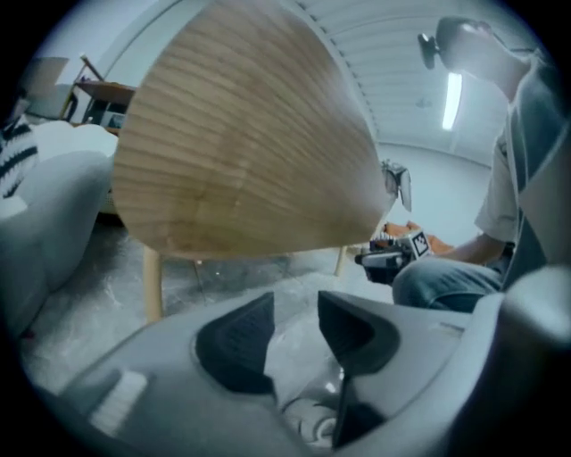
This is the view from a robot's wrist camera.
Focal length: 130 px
Q: Find the difference in distance from the camera, the point at column 292, row 318 versus the point at column 390, row 257. Use m. Reply in plain English.
A: How much farther the point at column 292, row 318 is than the point at column 390, row 257 from the camera: 0.128 m.
Q: The point at column 380, row 274 and the point at column 413, row 248: distance in m? Reply in plain English.
A: The distance of the point at column 380, row 274 from the point at column 413, row 248 is about 0.099 m.
Q: Which is nearer in depth, the point at column 288, row 280 or the point at column 400, row 144? Reply in plain English.
A: Weighing the point at column 288, row 280 against the point at column 400, row 144 for camera distance, the nearer is the point at column 288, row 280.
Q: Where along the depth axis is the point at column 203, row 276, counting from the camera in m? Reply in plain English.
A: Measured from the camera, the point at column 203, row 276 is 0.397 m away.
Q: Estimate the camera's range to the point at column 380, row 274. Use m. Reply in plain English.
A: The point at column 380, row 274 has a depth from the camera of 0.275 m.
Q: please estimate depth for the point at column 413, row 248
Use m. Reply in plain English.
A: The z-distance from the camera to the point at column 413, row 248 is 0.245 m.
